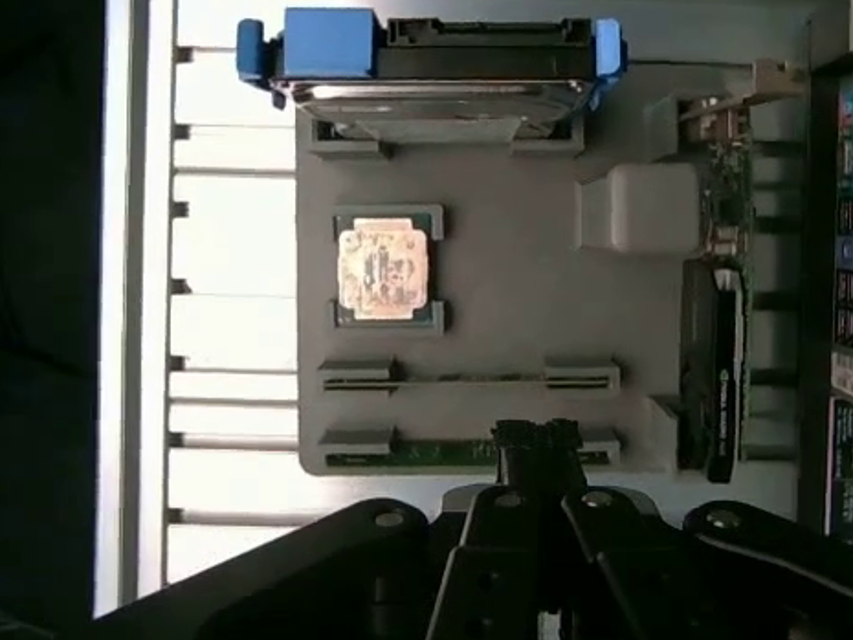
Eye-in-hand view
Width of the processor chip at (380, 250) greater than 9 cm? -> no
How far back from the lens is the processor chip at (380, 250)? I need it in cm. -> Somewhere near 35.0 cm.
